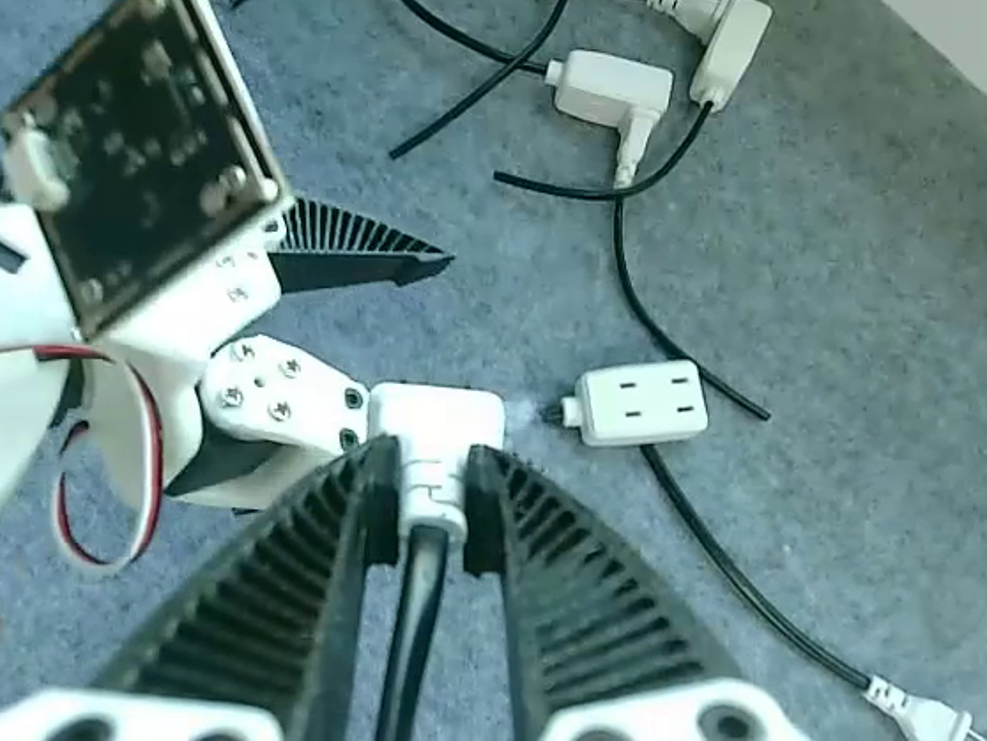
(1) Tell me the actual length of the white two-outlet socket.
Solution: around 5.7 centimeters
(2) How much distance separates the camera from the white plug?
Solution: around 13.5 centimeters
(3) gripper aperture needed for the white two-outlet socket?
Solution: around 3.2 centimeters
